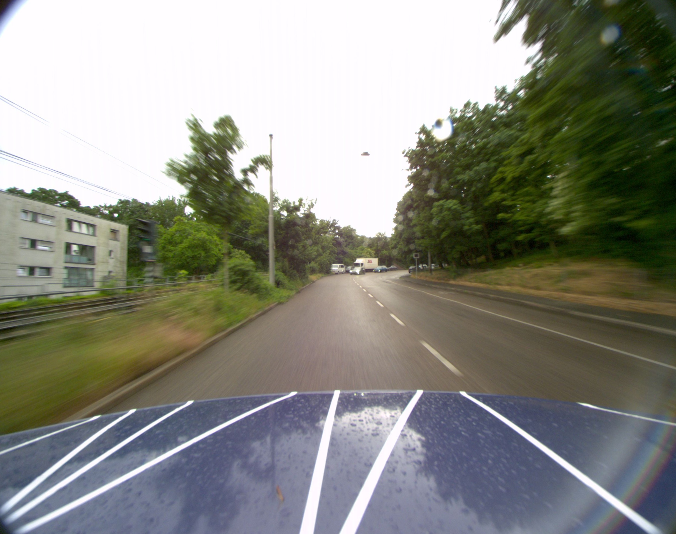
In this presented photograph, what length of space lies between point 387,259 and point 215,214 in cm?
6794

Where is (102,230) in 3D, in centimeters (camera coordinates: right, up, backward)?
(-3003, 461, -3119)

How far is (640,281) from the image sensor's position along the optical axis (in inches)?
296

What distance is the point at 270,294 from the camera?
432 inches

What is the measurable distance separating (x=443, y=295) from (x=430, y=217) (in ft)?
29.1

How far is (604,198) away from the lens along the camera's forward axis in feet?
29.8

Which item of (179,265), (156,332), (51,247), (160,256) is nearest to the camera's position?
(156,332)

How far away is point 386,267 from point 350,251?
11011 mm

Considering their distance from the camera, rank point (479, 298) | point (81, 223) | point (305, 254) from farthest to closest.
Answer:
point (81, 223)
point (305, 254)
point (479, 298)

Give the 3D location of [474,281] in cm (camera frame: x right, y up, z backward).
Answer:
(963, -101, -1733)

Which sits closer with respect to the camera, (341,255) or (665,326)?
(665,326)

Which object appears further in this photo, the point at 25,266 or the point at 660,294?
the point at 25,266

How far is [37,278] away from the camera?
2430cm

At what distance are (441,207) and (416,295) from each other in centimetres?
696

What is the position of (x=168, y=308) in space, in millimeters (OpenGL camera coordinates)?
(-3970, -966, -5707)

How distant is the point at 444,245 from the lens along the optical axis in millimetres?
20354

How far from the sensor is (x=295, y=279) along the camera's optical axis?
55.3ft

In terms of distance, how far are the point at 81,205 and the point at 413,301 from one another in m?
69.7

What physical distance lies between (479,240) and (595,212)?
33.6 feet

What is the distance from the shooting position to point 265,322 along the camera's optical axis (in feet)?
25.0

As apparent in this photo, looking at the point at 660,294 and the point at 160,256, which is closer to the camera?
the point at 660,294

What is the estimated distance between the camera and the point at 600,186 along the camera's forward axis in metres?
6.96

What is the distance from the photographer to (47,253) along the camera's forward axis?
82.8ft
